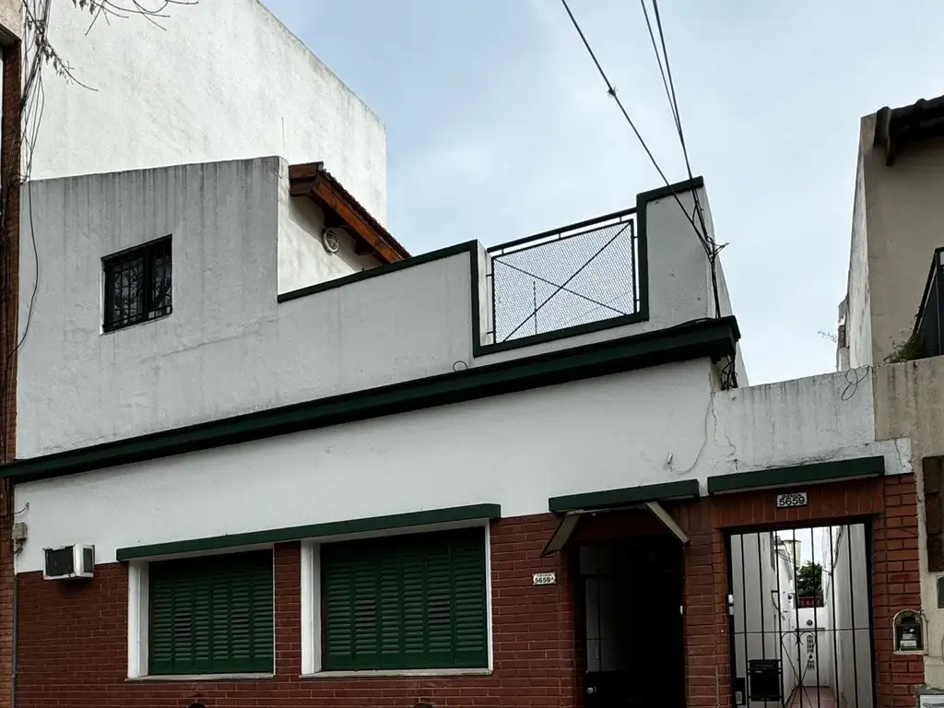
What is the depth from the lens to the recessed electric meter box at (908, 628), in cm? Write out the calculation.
Edges: (908, 610), (908, 652)
Real span across the view ~ 28.9 cm
Span in pixels = 652 - 610 = 42 px
Focal length ~ 1160 px
Distance = focal length * real span / span in pixels = 1160 * 28.9 / 42 = 798.2 cm
